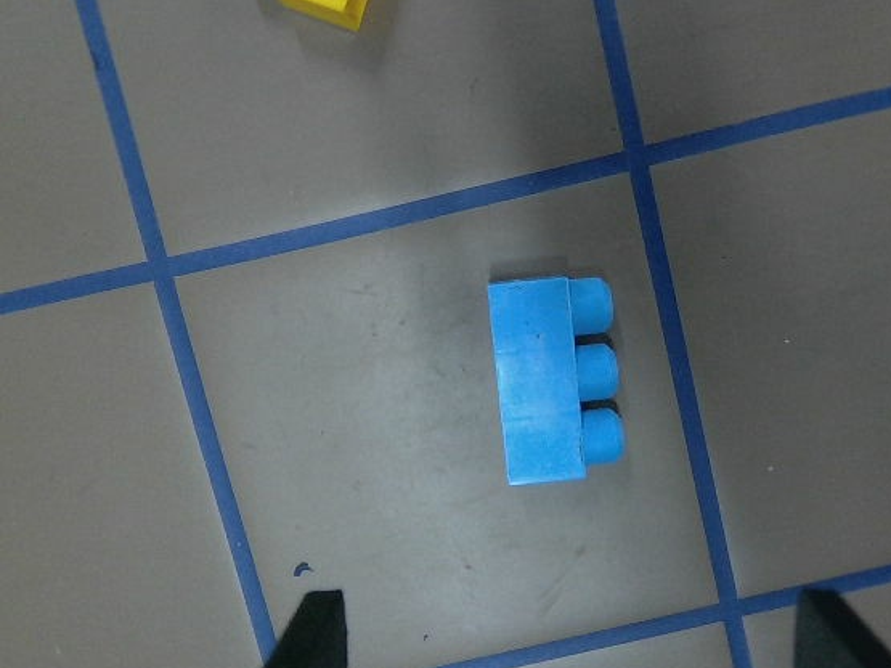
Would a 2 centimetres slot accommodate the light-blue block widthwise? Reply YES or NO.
NO

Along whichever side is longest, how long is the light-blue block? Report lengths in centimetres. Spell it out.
nine centimetres

